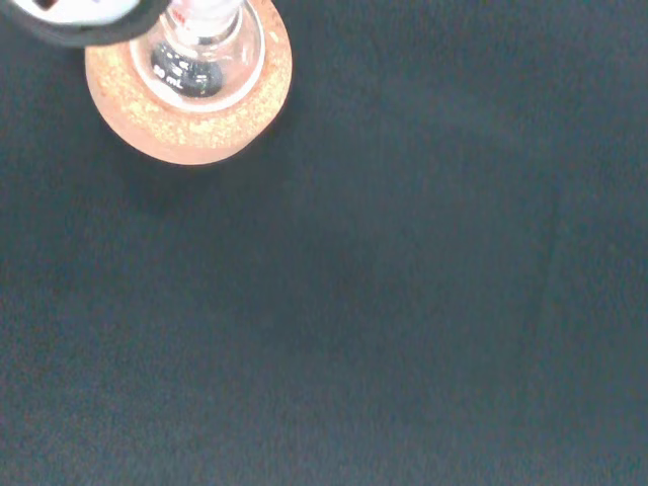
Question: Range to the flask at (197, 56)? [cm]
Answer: 22.3

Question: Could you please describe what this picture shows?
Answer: A piece of clear glassware sits in a round, cork-like holder near the top left of a plain dark surface, with part of a white and dark object at the corner.

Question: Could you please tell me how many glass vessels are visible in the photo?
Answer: Just one.

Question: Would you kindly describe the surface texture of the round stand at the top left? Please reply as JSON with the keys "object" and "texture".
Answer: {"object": "round stand", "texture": "speckled, cork-like"}

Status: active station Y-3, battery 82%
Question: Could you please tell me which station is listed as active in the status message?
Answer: The active station is Y-3.

